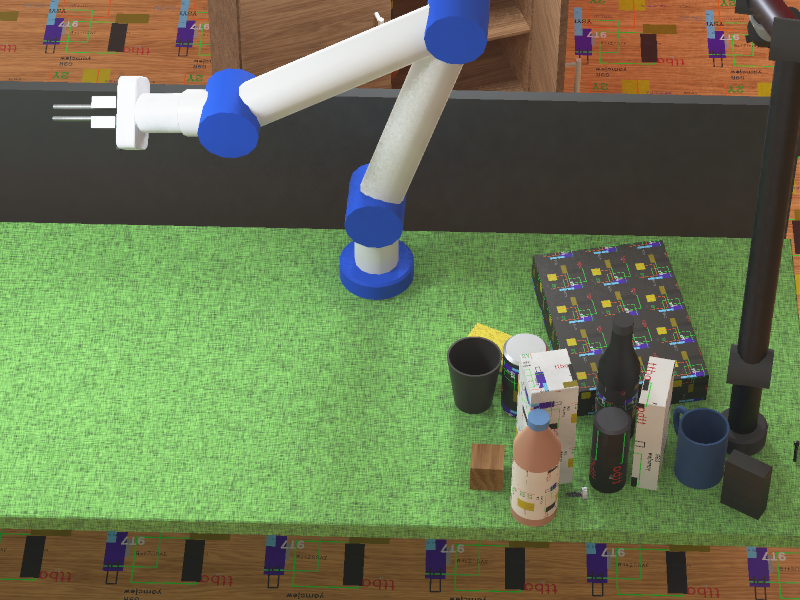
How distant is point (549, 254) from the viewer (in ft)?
13.310

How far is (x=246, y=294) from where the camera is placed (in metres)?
4.074

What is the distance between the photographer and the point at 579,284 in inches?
157.95

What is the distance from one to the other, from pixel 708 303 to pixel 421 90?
1.977ft

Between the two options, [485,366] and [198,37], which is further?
[198,37]

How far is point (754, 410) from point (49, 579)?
1.453 meters

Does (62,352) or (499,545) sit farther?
(499,545)

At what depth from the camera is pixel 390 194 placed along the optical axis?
3.934 meters

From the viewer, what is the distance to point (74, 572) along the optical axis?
15.316ft

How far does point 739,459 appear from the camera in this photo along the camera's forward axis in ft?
12.197

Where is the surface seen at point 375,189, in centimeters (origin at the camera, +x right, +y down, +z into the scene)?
(-3.6, -16.4, 393.4)

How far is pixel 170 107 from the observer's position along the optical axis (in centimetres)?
381.4

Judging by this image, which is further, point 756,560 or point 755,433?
point 756,560

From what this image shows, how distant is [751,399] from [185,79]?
2.136 metres

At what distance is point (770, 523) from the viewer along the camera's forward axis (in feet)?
12.326

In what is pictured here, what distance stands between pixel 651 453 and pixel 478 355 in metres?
0.315

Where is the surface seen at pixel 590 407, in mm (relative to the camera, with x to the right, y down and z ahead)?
(279, 157, 3888)
